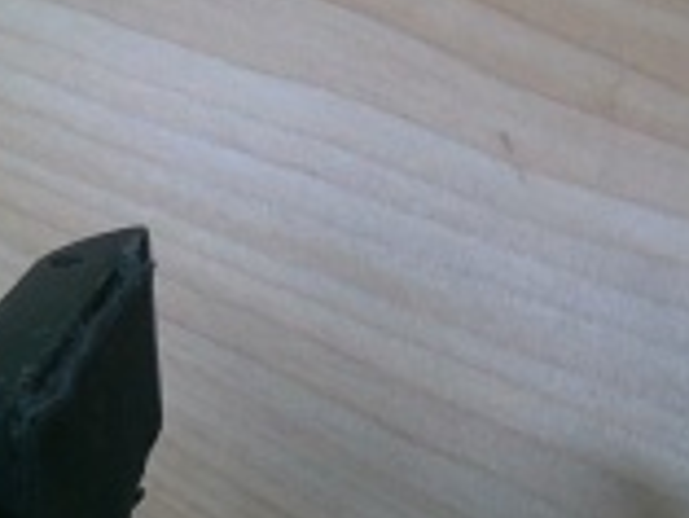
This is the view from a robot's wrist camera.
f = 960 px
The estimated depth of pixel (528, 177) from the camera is 14.2 centimeters.
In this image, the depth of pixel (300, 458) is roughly 12.5 centimeters.
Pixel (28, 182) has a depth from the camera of 14.7 centimeters.
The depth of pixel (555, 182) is 14.1 centimeters.
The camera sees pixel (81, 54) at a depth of 15.9 centimeters.
